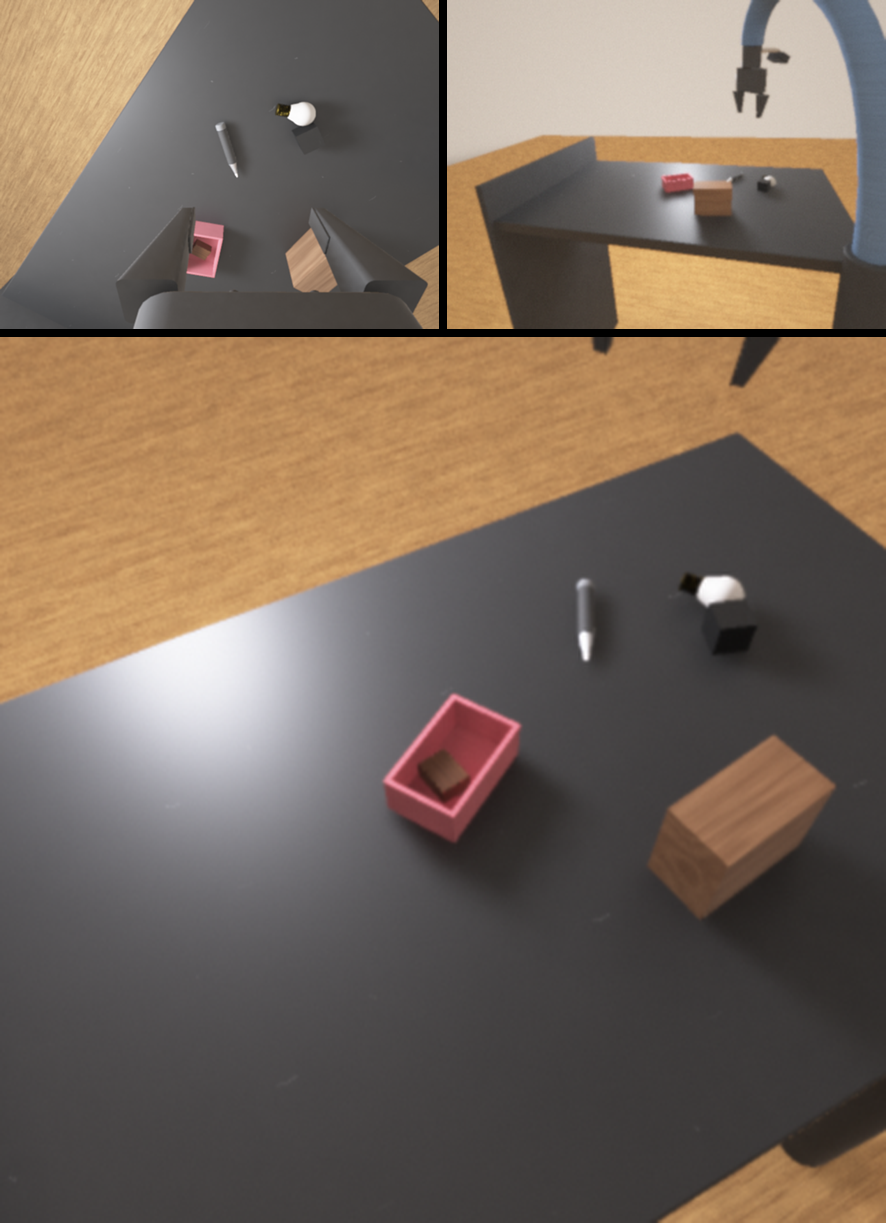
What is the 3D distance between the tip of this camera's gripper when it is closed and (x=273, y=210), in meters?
0.257

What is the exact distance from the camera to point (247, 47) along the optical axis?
0.320 m

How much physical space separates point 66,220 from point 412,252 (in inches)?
24.28

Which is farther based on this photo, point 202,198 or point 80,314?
point 80,314

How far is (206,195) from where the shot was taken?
417 millimetres

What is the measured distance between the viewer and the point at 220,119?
36.2 centimetres

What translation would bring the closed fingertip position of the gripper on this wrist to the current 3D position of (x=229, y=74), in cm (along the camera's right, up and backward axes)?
(-1.0, 15.4, -16.0)

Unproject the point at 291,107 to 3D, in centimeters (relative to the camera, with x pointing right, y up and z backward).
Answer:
(9.3, 7.5, -32.9)

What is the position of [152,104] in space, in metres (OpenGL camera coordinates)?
(-0.096, 0.085, -0.358)

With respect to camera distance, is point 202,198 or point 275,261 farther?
point 275,261

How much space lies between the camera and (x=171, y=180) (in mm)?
409

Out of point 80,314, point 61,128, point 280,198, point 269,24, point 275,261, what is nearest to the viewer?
point 269,24

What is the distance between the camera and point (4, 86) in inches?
49.65

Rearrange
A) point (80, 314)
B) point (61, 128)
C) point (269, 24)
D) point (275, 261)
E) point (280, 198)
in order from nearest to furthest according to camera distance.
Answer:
point (269, 24)
point (280, 198)
point (275, 261)
point (80, 314)
point (61, 128)

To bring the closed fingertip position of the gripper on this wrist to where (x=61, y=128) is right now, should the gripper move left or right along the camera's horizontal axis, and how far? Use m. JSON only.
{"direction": "left", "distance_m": 0.860}

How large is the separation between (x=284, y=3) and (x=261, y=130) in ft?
0.516

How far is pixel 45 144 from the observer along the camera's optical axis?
4.535 feet

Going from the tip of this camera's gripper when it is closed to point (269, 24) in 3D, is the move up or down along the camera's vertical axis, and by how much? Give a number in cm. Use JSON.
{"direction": "up", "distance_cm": 20.6}

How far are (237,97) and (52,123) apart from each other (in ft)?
4.397

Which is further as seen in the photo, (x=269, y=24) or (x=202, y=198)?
(x=202, y=198)

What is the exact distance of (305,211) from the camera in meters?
0.418

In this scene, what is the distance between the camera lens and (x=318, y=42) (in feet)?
1.028

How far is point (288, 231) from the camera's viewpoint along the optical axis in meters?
0.438

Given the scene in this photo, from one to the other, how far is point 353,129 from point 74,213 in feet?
1.556

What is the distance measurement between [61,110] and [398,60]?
1.431 meters

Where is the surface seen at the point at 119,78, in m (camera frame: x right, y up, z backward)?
(-0.482, 0.410, -1.213)

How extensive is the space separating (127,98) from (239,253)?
104.7cm
